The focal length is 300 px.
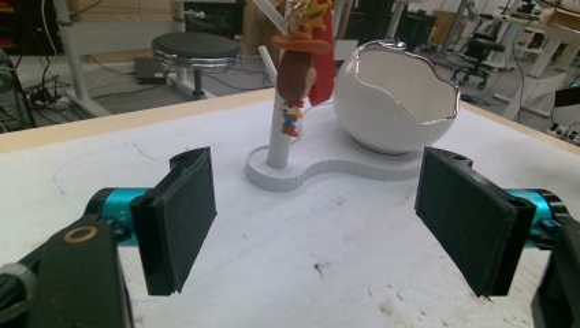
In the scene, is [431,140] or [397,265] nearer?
[397,265]

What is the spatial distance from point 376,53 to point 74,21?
1750mm

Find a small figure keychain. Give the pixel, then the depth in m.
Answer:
[294, 67], 0.195 m

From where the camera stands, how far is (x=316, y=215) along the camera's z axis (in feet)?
0.838

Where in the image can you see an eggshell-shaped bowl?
(397, 96)

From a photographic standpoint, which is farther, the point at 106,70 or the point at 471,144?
the point at 106,70

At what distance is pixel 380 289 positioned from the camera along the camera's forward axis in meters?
0.205

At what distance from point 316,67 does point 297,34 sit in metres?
0.031

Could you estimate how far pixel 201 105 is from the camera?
43.6 cm

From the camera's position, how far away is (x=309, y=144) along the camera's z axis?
1.081ft

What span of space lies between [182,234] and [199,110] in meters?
0.369

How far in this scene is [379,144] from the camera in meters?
0.313

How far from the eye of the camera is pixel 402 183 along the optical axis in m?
0.316

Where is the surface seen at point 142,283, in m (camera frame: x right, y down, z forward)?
(-0.091, 0.074, 0.181)

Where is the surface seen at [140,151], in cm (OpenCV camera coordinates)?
(-14.8, -1.3, 29.2)

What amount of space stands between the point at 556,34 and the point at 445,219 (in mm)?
2782

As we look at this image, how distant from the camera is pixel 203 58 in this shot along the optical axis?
1.000 meters

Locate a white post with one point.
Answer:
[278, 134]

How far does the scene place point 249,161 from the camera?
0.926ft

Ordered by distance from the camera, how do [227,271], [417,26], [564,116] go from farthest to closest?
1. [417,26]
2. [564,116]
3. [227,271]
